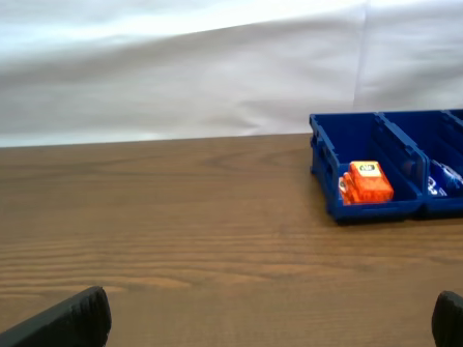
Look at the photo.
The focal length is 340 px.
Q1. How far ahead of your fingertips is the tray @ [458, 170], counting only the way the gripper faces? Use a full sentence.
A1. Ignoring sideways offset, the tray @ [458, 170] is ahead of the fingertips along the gripper's axis by 34.6 cm.

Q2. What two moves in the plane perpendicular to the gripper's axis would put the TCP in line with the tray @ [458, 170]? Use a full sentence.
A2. Aligning the claw with the tray @ [458, 170] in the end effector's frame takes 23.2 cm right and 10.2 cm down.

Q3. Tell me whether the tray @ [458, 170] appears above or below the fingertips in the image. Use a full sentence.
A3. In the image, the tray @ [458, 170] is above the fingertips.

